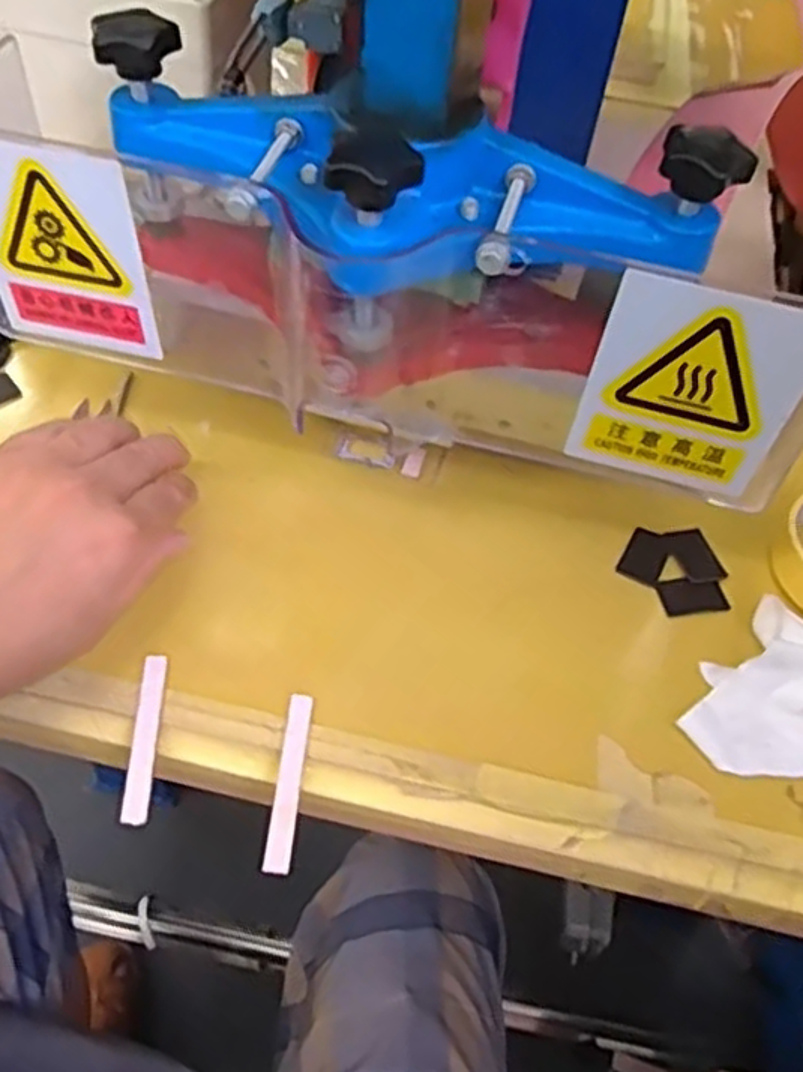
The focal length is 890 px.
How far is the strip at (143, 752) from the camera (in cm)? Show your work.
Opposite edges: (155, 654), (132, 826)
True size ≈ 7.6 cm
Size in the image = sqrt((155 - 132)^2 + (826 - 654)^2) = 174 px
Depth = focal length * true size / size in the image = 890 * 7.6 / 174 = 38.9 cm
